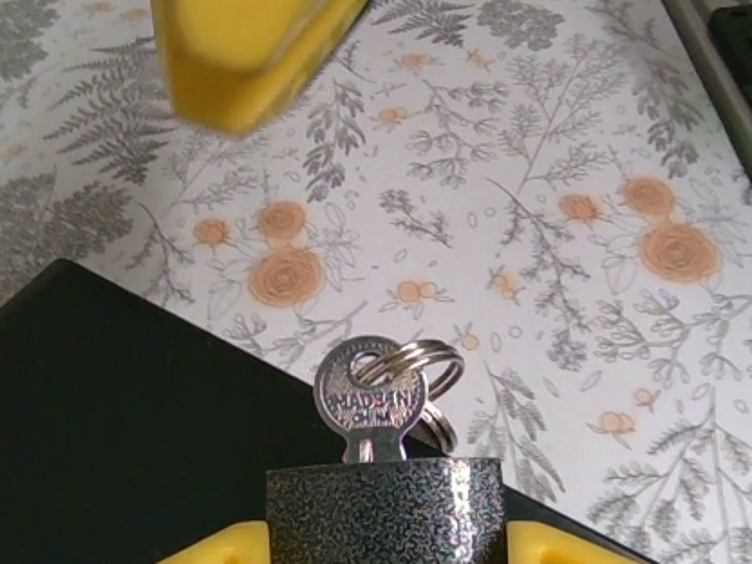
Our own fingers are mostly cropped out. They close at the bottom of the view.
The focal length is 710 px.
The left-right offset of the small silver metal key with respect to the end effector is 2mm left.
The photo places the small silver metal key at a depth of 98mm.
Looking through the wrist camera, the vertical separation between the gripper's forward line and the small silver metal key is 15mm up.
